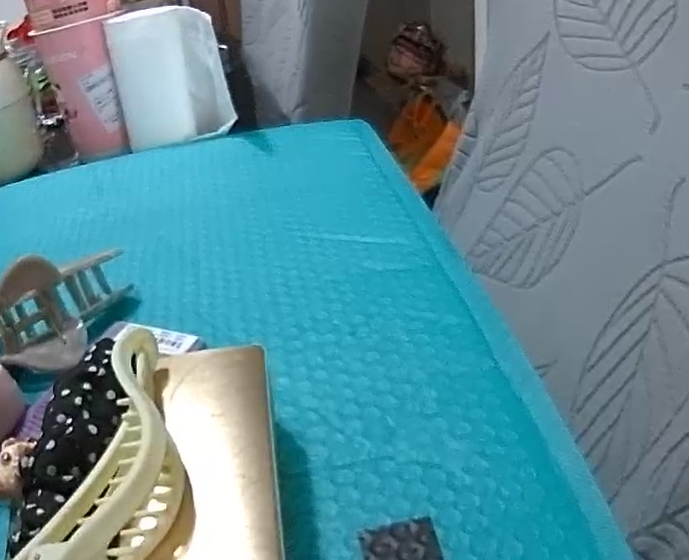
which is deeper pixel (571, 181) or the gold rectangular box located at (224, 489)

pixel (571, 181)

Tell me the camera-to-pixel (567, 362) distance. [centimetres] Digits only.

31.8

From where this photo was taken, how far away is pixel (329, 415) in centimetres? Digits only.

22.4

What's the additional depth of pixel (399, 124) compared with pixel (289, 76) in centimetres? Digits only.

155.5

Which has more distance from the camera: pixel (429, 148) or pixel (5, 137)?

pixel (429, 148)

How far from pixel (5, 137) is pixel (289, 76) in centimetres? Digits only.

30.7

